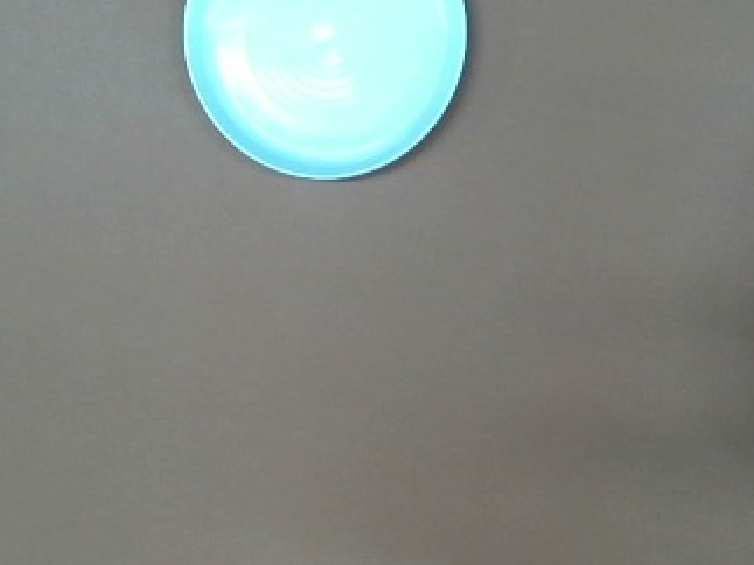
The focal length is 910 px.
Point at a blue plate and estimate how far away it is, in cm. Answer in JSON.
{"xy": [325, 31], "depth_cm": 59.9}
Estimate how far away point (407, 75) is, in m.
0.599
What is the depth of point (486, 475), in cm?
64.7
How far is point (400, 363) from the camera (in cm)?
63.8
